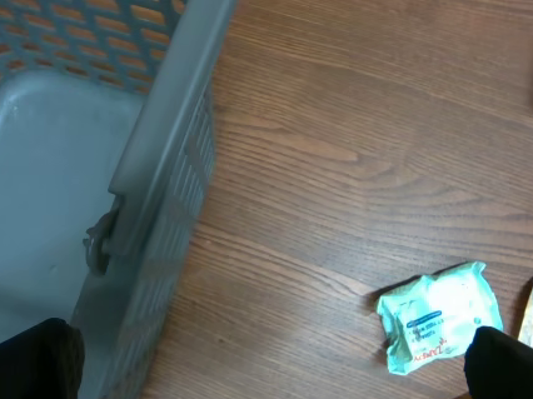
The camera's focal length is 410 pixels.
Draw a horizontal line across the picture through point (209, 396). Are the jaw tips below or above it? above
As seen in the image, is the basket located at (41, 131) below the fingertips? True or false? false
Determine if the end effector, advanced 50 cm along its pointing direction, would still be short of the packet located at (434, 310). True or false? false
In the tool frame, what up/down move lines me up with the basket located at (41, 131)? 4.1 cm down
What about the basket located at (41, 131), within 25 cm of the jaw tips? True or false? false
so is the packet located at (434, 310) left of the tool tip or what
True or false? false
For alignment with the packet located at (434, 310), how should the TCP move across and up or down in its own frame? 14.9 cm right; 17.8 cm down
